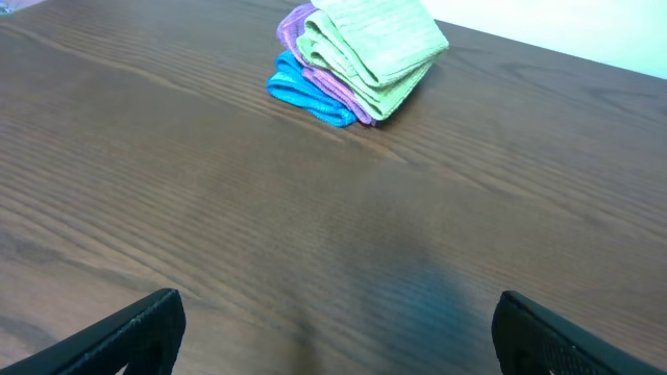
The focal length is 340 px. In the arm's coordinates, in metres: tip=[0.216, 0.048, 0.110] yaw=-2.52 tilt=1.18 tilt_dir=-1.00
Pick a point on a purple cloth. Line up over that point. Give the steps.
Purple cloth: pixel (293, 25)
Going straight down, the gripper lands: below the image
Gap right in the image: about -0.035 m
Gap up in the image: about 0.283 m
Image right, in the arm's axes = (cos(yaw), sin(yaw)) = (cos(-2.52), sin(-2.52)) = (-0.813, -0.582)
Image up, in the arm's axes = (-sin(yaw), cos(yaw)) = (0.582, -0.813)
Move = gap right * image right + gap up * image up = -0.035 * (-0.813, -0.582) + 0.283 * (0.582, -0.813) = (0.193, -0.210) m
New position = tip + move = (0.216, 0.048) + (0.193, -0.210) = (0.409, -0.162) m
Length of the move = sqrt(0.193^2 + (-0.210)^2) = 0.285 m
Lined up before the move (within 0.02 m)? 0.285 >= 0.02, so no
